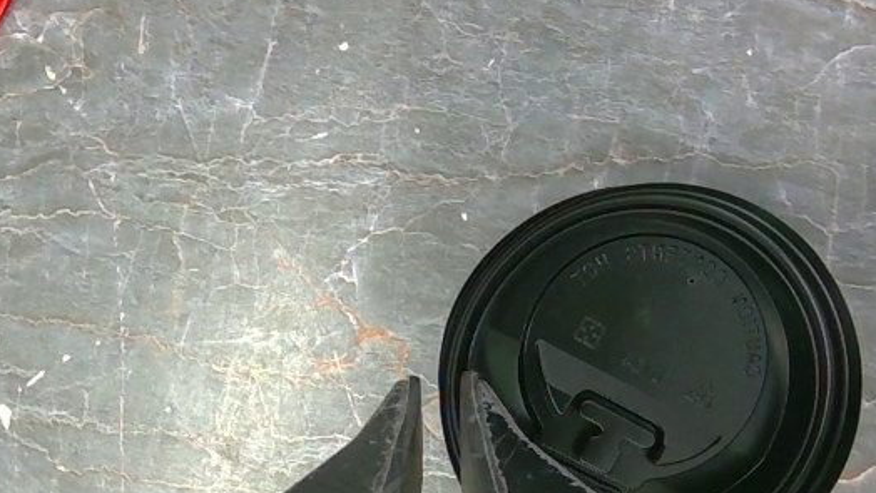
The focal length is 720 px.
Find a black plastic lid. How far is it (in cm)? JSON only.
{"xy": [651, 326], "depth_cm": 18.0}
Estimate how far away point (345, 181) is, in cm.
22.0
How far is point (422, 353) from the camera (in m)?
0.219
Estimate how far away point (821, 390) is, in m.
0.176
